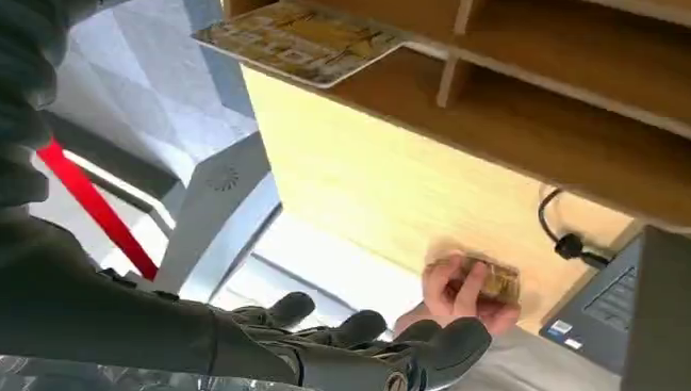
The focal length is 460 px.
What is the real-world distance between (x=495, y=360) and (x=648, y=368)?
0.550 meters

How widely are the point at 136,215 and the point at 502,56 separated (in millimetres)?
3547

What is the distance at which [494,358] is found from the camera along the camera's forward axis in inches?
29.53

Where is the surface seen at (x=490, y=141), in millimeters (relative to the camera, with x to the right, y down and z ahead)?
(52, -20, 166)

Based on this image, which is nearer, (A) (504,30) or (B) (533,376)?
(A) (504,30)

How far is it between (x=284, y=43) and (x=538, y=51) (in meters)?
0.083

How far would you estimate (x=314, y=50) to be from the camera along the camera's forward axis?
0.489ft

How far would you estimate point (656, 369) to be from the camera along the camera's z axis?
0.777ft

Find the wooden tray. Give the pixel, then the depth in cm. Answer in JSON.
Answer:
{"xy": [590, 117], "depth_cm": 17.1}

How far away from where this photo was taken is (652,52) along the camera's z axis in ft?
0.495

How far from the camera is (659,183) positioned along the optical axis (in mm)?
151

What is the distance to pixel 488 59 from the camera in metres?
0.151

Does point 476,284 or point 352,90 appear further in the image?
point 476,284

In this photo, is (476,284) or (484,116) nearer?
(484,116)

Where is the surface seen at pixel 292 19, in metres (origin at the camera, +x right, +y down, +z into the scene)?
(-0.019, -0.063, 0.167)

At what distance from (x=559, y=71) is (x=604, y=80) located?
0.014m

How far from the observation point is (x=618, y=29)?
15.9 cm

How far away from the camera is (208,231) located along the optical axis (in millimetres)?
1278
